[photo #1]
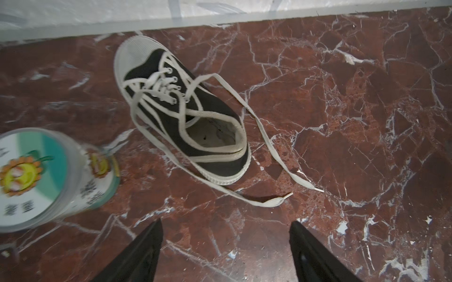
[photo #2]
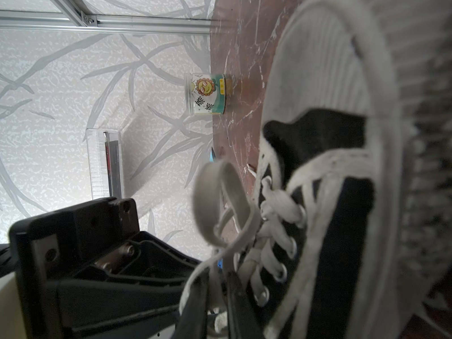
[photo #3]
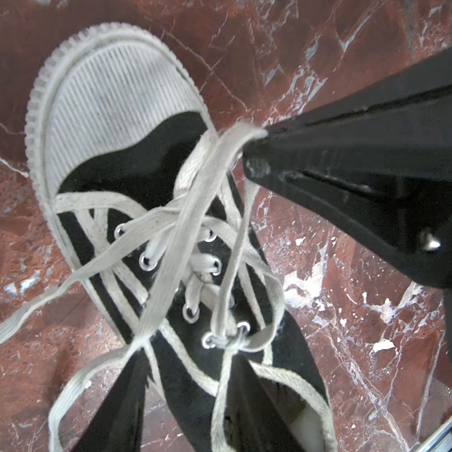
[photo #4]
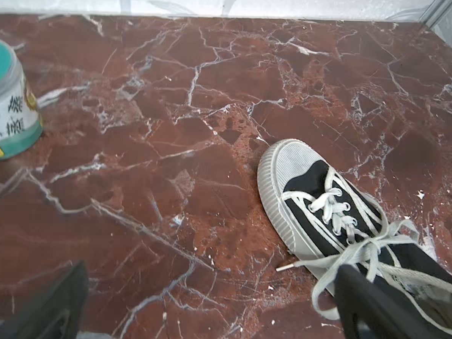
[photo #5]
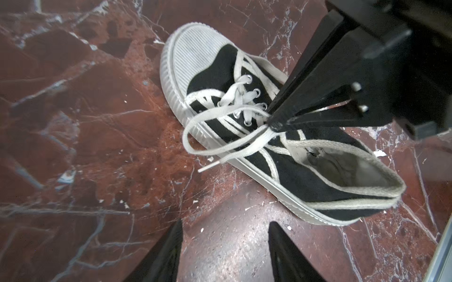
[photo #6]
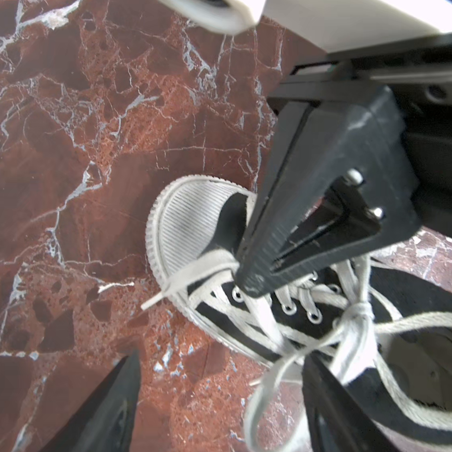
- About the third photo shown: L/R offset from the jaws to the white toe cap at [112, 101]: Left by 0.030 metres.
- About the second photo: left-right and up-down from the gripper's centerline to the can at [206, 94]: Left by 0.013 metres, up by 0.041 metres.
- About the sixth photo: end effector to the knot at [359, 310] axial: 0.040 metres.
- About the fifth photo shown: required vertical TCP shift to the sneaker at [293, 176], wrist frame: Up by 0.004 metres.
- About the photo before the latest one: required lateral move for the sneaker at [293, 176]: Right.
